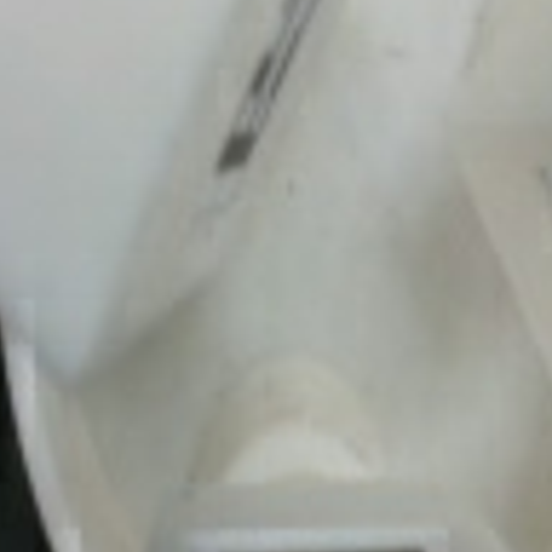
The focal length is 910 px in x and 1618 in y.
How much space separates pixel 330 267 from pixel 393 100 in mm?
17

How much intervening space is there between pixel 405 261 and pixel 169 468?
4.2cm

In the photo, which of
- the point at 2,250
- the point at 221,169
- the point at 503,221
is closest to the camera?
the point at 2,250

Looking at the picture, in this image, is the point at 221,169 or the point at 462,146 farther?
the point at 462,146

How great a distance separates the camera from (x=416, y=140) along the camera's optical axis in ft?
0.461

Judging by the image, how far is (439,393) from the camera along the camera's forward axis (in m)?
0.144

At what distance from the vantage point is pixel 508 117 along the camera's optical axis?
11.0 cm

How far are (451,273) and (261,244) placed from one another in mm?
30

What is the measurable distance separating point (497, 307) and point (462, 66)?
0.073 feet

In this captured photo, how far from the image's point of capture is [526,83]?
0.110m

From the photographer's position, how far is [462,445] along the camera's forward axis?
146mm

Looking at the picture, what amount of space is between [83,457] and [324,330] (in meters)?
0.038

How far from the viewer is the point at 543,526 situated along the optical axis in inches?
5.97

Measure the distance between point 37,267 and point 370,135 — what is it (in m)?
0.089

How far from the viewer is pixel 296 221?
140 millimetres

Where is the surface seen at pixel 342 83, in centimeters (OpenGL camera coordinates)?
(1.0, 1.7, -13.8)

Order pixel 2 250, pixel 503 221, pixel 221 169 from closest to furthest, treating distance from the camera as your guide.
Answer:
pixel 2 250
pixel 221 169
pixel 503 221

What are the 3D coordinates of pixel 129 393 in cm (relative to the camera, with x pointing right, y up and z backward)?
(-2.3, -1.0, -14.2)

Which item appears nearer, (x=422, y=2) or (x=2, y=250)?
(x=2, y=250)

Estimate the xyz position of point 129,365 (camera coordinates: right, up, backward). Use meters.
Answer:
(-0.023, -0.008, -0.142)

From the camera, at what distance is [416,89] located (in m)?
0.140

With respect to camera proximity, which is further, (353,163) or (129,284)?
(353,163)

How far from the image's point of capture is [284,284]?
0.141 m
